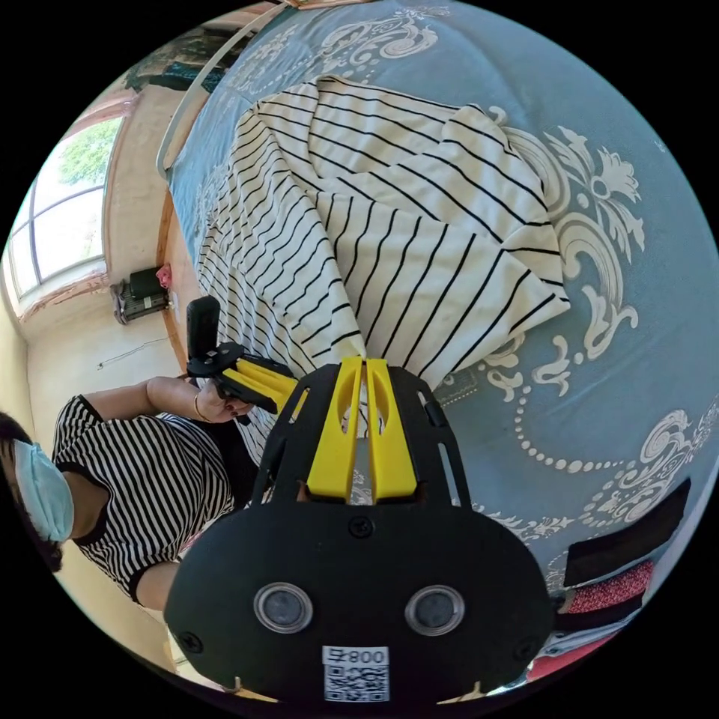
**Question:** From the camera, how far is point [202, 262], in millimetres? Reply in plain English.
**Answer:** The distance between the lens and point [202, 262] is 385 mm.

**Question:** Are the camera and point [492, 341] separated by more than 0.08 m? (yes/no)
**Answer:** yes

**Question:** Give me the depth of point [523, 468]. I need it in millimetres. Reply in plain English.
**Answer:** In this image, the depth of point [523, 468] is roughly 194 mm.

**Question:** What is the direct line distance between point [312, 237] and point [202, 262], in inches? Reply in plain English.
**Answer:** A string stretched from point [312, 237] to point [202, 262] would measure 15.2 in.

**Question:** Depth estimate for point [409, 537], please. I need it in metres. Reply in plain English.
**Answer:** Point [409, 537] lies at roughly 0.041 m from the camera.

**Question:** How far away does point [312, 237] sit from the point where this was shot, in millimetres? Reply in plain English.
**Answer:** The range from the camera to point [312, 237] is 212 mm.

